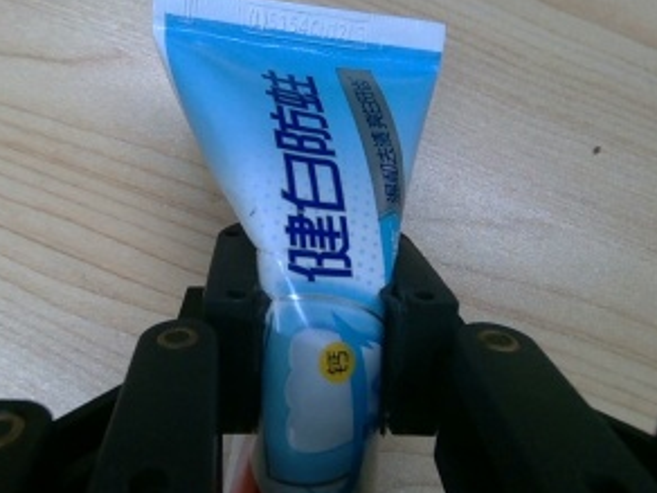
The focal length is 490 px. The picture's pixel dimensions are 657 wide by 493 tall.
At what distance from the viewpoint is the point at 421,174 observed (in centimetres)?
12.4

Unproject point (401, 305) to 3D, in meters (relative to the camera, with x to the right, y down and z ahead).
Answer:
(0.011, 0.009, 0.079)

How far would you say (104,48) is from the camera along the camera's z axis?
115 mm

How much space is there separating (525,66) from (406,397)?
0.093 meters

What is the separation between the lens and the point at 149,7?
118mm

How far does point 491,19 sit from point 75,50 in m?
0.105

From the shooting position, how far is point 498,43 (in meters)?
0.130

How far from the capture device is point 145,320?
0.112 meters

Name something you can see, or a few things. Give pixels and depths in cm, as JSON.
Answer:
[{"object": "toothpaste tube", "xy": [300, 167], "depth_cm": 8.2}]

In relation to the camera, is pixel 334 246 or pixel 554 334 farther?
pixel 554 334

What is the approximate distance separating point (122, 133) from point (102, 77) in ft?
0.050

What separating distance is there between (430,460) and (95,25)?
0.440 ft

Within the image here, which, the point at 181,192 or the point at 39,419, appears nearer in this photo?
the point at 39,419

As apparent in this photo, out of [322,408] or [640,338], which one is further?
[640,338]

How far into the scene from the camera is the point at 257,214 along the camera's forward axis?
0.080 m

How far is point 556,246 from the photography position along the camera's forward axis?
0.419ft

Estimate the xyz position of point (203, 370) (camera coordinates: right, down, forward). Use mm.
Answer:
(-17, 17, 64)

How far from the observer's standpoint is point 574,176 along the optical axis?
13.0 cm
